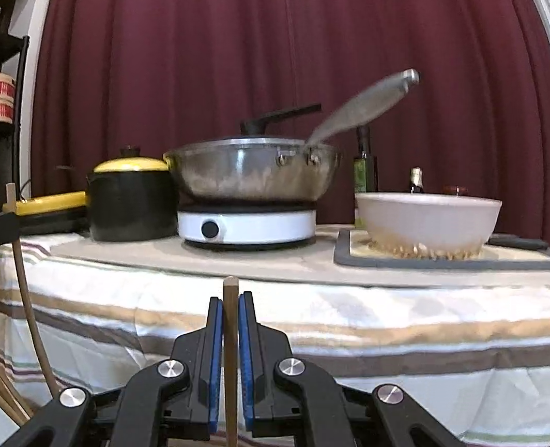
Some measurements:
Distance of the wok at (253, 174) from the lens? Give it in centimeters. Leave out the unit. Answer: 44.9
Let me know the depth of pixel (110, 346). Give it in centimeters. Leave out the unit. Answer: 39.3
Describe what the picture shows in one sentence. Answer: A gripper with blue-lined fingers holds a thin wooden stick in front of a table with a striped cloth, on which sit a metal pan on a white portable burner, a black pot with a yellow lid, and a white bowl, with a dark red curtain behind.
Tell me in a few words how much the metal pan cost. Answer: Can't tell from the photo.
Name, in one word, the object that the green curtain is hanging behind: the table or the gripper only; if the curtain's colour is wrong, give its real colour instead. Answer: Maroon
